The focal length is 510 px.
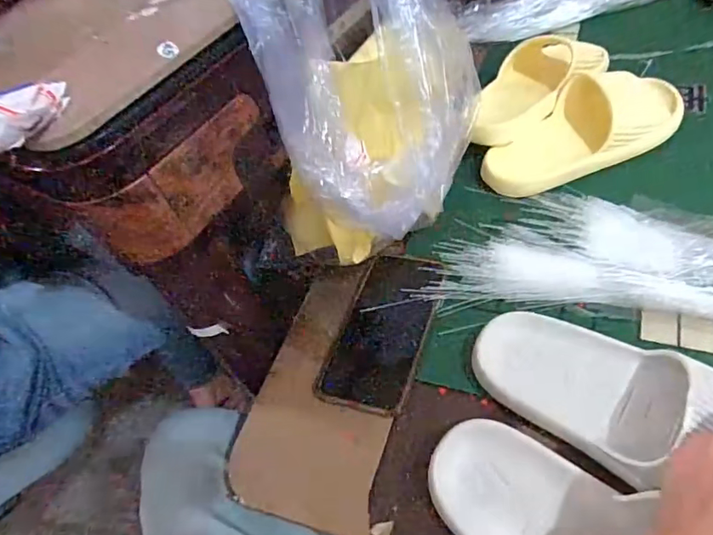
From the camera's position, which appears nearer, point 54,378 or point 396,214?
point 396,214

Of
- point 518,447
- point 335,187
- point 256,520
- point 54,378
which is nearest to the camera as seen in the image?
point 518,447

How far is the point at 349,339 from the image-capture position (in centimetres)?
48.7

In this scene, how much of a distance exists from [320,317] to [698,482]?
1.130 feet

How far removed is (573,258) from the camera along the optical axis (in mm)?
464

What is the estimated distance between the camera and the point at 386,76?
1.482 ft

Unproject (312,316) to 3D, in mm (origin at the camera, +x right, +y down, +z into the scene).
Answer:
(-42, 49, 521)

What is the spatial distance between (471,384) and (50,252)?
1.563 ft

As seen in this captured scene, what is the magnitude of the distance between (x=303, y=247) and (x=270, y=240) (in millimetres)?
36

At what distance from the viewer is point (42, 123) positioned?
308mm

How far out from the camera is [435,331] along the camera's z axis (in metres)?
0.465

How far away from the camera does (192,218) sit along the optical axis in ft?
1.323

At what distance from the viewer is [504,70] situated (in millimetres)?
647

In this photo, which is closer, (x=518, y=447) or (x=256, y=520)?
(x=518, y=447)

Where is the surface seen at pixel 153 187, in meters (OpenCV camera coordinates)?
(-0.139, -0.056, 0.369)

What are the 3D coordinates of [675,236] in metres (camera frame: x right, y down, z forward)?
(0.295, -0.028, 0.443)

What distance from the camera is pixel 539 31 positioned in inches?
29.75

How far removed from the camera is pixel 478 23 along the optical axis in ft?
2.484

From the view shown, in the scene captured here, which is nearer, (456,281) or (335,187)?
(335,187)

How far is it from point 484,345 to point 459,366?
3.4 centimetres

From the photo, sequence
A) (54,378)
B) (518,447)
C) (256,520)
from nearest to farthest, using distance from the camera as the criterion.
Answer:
(518,447) < (256,520) < (54,378)

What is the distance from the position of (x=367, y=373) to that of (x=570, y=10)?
65.1 centimetres

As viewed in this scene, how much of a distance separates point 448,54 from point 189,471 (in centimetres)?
46.5
